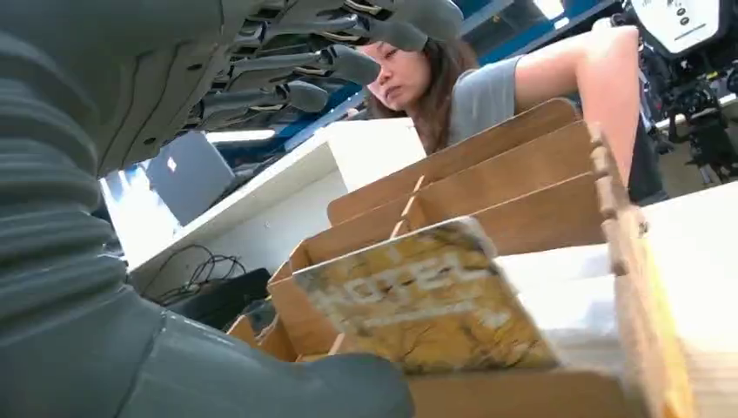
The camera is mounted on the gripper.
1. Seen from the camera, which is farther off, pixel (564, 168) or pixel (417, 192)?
pixel (417, 192)
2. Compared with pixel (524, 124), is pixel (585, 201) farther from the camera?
no
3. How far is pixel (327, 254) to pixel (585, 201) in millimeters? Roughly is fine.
158 mm
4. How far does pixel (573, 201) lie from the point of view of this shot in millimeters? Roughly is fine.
142 mm
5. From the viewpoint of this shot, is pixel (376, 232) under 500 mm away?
yes
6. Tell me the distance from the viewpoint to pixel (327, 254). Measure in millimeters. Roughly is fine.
251 mm
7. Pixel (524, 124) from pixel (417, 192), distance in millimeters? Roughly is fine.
69 mm
